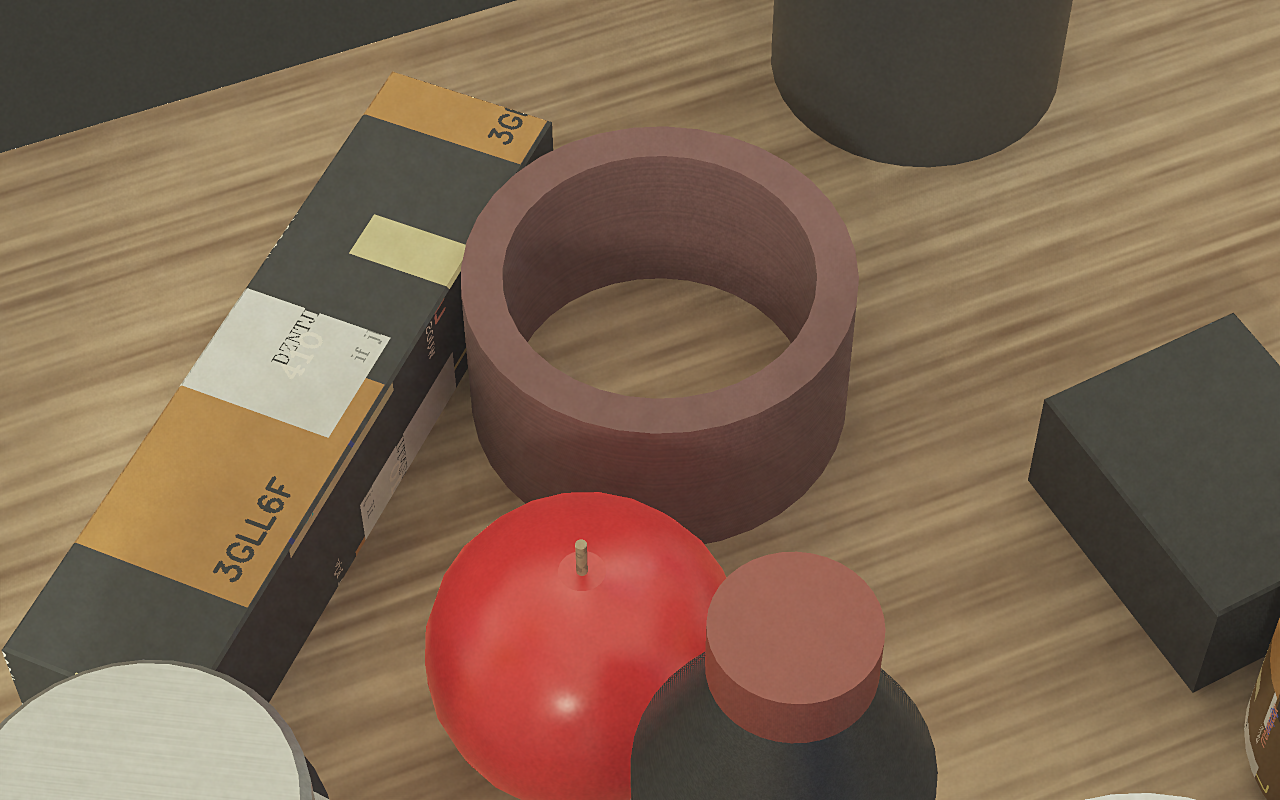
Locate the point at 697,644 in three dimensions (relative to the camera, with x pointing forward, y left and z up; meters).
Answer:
(0.550, -0.012, -0.052)

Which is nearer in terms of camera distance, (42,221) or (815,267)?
(815,267)

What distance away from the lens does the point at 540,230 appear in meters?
0.645

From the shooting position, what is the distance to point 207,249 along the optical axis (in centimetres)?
68.9

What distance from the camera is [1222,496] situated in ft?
1.960

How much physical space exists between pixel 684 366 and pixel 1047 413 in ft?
0.326

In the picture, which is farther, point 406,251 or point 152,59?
point 152,59

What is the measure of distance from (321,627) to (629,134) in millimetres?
145

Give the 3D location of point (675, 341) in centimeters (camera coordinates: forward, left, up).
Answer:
(67.0, -0.9, 1.5)

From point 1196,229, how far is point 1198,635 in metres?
0.144

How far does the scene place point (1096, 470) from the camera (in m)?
0.605

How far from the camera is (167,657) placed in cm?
56.7

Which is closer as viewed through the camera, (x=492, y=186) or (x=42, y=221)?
(x=492, y=186)

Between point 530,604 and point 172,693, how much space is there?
92mm

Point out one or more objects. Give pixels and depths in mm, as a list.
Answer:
- box (291, 411): 607 mm

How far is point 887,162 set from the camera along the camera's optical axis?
70.7cm

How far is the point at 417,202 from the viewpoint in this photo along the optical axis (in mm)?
646

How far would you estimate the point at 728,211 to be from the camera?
65.4 cm
